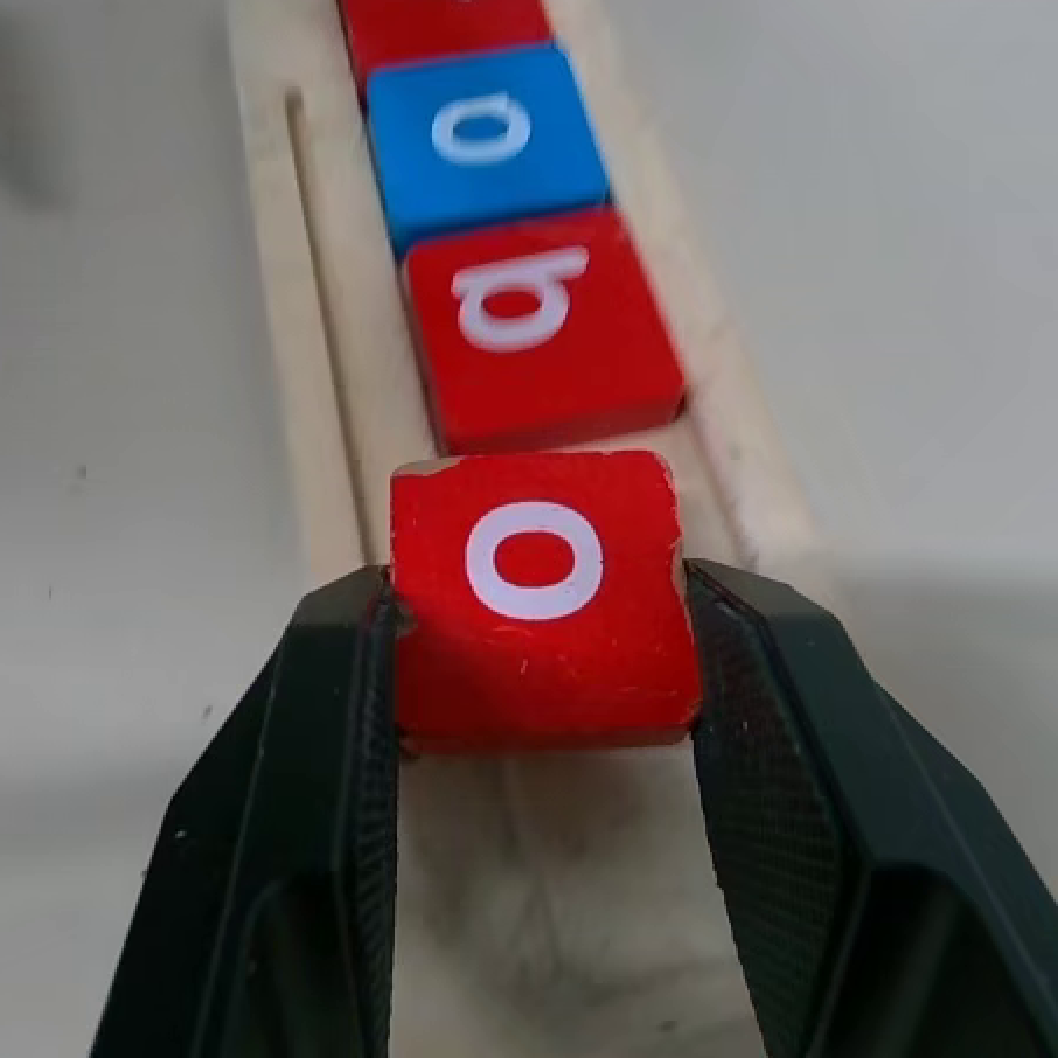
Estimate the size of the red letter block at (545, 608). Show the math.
Actual size ≈ 3.0 cm
Endpoints: (540, 454), (550, 746)
Apparent size = √((550 − 540)² + (746 − 454)²) = 292 px
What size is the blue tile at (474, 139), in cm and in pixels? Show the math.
Actual size ≈ 3.1 cm
Endpoints: (376, 166), (584, 111)
Apparent size = √((584 − 376)² + (166 − 111)²) = 215 px
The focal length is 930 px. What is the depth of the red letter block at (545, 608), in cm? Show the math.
Distance = focal length × actual size ÷ apparent size = 930 × 3.0 ÷ 292 = 9.6 cm
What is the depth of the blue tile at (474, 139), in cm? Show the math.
Distance = focal length × actual size ÷ apparent size = 930 × 3.1 ÷ 215 = 13.4 cm
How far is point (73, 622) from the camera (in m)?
0.114
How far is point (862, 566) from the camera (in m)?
0.111
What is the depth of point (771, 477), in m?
0.114
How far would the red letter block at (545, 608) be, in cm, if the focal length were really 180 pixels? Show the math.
Distance = focal length × actual size ÷ apparent size = 180 × 3.0 ÷ 292 = 1.8 cm
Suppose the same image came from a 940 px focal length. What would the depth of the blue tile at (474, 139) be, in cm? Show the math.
Distance = focal length × actual size ÷ apparent size = 940 × 3.1 ÷ 215 = 13.6 cm
